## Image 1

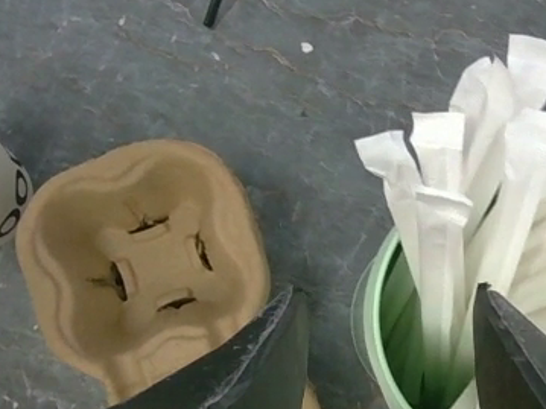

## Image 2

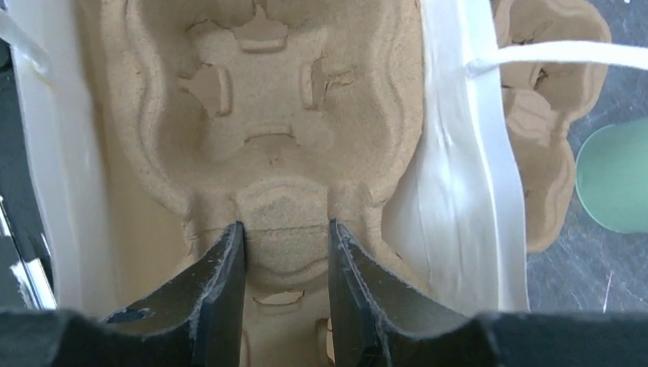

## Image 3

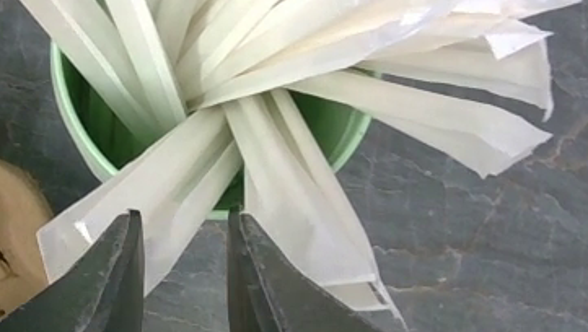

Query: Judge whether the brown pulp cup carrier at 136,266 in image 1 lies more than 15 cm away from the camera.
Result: Yes.
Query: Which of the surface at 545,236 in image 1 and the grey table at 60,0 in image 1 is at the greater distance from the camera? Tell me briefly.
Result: That's the grey table at 60,0 in image 1.
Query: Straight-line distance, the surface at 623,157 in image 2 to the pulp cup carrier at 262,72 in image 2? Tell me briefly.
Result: Around 35.4 cm.
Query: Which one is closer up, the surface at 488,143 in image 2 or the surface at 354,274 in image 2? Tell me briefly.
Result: I'd say the surface at 354,274 in image 2.
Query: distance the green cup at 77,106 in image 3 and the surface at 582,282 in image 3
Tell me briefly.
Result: 32.2 cm or so.
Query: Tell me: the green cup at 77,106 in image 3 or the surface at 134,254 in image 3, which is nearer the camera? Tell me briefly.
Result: Pretty sure it's the surface at 134,254 in image 3.
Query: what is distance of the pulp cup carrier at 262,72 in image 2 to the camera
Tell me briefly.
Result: Close to 16.8 cm.
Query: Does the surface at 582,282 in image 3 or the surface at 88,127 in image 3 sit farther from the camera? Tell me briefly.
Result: Probably the surface at 582,282 in image 3.
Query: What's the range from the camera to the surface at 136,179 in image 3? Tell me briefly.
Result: The surface at 136,179 in image 3 sits about 17.2 cm away.
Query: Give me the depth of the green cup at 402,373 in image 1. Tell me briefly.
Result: Roughly 23.2 cm from the viewpoint.
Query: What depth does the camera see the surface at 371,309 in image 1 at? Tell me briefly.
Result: That's 23.3 cm.
